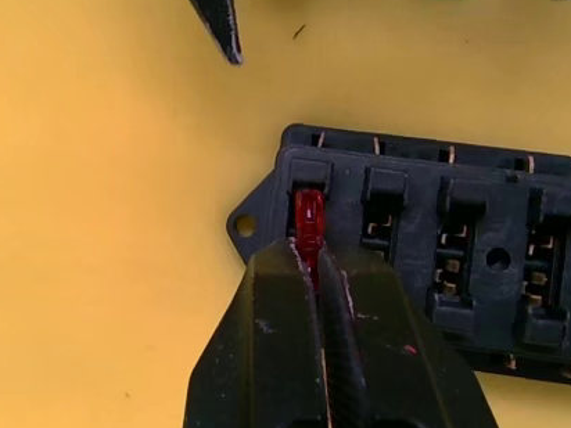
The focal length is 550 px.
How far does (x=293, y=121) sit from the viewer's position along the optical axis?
0.136m

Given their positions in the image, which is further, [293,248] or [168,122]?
[168,122]

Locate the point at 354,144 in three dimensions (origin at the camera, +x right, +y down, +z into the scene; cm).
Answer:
(1.6, -1.6, 12.8)

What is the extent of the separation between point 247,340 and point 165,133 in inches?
3.09

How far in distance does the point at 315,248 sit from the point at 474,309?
0.036 meters

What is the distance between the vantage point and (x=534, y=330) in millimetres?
110

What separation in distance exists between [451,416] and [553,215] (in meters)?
0.066

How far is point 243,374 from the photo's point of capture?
0.064m

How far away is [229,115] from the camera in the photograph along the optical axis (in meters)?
0.135

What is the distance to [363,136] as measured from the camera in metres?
0.128

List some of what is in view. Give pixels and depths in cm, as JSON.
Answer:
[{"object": "red fuse", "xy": [306, 218], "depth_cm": 10.9}]

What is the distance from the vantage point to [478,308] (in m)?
0.112

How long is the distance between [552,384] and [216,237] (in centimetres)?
8.9

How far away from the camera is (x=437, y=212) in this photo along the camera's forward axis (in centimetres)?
11.5

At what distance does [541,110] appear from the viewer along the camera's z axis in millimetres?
140

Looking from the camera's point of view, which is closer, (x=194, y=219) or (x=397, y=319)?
(x=397, y=319)

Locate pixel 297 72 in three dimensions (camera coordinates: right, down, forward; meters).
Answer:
(0.003, -0.036, 0.137)

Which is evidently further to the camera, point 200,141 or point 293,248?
point 200,141
